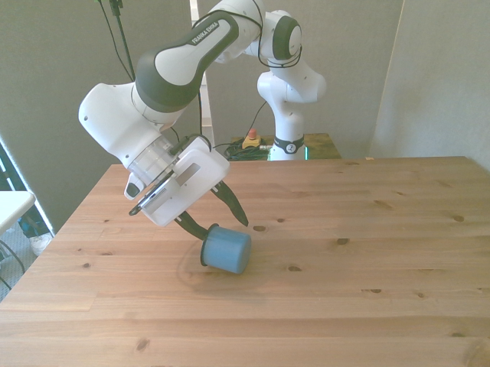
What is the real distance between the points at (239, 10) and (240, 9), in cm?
0.3
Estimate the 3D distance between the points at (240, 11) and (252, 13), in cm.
4.1
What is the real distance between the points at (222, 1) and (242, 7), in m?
0.044
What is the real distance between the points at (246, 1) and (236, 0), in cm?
3.0
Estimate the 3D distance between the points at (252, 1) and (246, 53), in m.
0.141
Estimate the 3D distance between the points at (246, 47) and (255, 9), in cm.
10.4
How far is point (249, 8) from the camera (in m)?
0.660
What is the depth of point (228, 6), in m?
0.628
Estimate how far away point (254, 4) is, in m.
0.680
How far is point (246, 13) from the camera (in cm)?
65.3
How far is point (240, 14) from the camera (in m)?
0.639
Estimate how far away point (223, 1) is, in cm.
63.2
